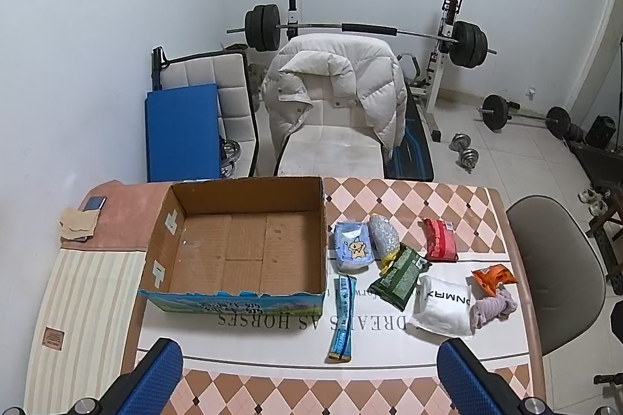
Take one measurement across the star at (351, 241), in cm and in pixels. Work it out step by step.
Physical span ≈ 11.4 cm
Edges: (348, 221), (357, 273)
Span in pixels = √((357 - 348)² + (273 - 221)²) = 53 px
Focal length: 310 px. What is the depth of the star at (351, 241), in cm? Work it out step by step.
Depth = focal length · physical span / span in pixels = 310 · 11.4 / 53 = 66.7 cm
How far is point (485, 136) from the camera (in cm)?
193.2
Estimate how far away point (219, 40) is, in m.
1.614
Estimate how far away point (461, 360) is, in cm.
9.4
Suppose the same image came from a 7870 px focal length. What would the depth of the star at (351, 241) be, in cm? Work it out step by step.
Depth = focal length · physical span / span in pixels = 7870 · 11.4 / 53 = 1692.8 cm
